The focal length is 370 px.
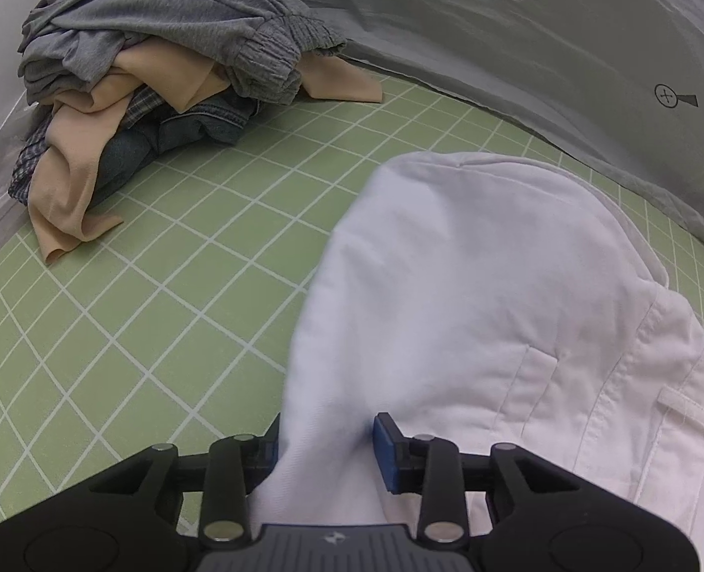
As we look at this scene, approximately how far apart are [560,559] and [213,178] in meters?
0.319

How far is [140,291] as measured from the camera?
21.9cm

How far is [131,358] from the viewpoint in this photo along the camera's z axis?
0.190 meters

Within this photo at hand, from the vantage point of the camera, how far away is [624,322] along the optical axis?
0.142 m

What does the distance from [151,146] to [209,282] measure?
0.571 feet

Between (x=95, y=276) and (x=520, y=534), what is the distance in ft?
0.933

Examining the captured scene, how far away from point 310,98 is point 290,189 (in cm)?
17.1

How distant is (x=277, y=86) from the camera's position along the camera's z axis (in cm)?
26.1

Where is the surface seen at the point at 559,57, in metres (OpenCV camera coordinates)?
(0.230, -0.262, 0.312)

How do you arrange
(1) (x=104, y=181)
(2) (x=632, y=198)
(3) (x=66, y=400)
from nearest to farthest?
(3) (x=66, y=400) → (1) (x=104, y=181) → (2) (x=632, y=198)

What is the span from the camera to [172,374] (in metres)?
0.186

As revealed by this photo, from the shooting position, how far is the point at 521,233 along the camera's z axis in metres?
0.162

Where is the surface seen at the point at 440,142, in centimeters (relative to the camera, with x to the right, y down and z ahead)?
(8.6, -14.0, 33.6)

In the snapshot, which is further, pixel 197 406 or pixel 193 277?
pixel 193 277

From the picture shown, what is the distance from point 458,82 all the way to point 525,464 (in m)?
0.440

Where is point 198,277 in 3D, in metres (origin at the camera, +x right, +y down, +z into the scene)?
(-0.098, -0.007, 0.226)

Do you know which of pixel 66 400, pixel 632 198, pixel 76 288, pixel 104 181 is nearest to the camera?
pixel 66 400

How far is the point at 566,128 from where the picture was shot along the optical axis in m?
0.363

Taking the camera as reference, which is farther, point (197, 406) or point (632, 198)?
point (632, 198)

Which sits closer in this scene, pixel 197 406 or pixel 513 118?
pixel 197 406

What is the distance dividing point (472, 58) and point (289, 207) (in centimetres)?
31.9

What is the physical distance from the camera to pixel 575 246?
0.495 feet

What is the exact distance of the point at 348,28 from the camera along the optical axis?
1.429 ft
